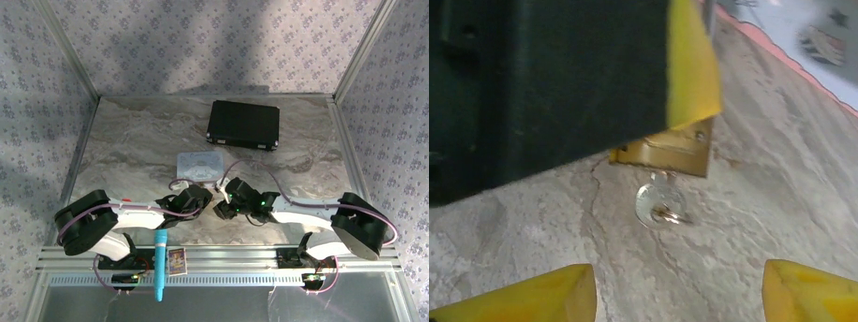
Q1. Which is more close to camera, the spot at pixel (557,292) or the marble table near (824,226)?
A1. The spot at pixel (557,292)

Q2. Please report the distance between the lens and the key near (656,203).
A2. 5.8 in

Q3. what depth is the spot at pixel (650,28) at
A3. 2.9 in

Q4. what is distance of the spot at pixel (616,42) to the camera
A4. 2.8 in

Q5. How far back from the lens is the spot at pixel (725,25)?
A5. 6.0 in

